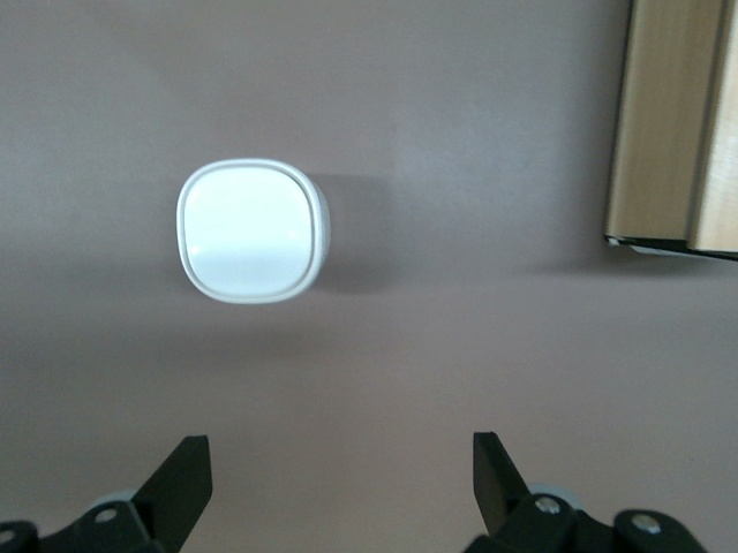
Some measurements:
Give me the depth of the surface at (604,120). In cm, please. Roughly 51.0 cm from the viewpoint.
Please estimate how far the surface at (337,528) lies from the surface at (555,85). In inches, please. Close to 24.5 in.
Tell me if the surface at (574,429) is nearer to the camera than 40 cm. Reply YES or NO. NO
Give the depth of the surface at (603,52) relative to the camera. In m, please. That's 0.498 m.
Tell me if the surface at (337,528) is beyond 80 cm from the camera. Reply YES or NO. NO
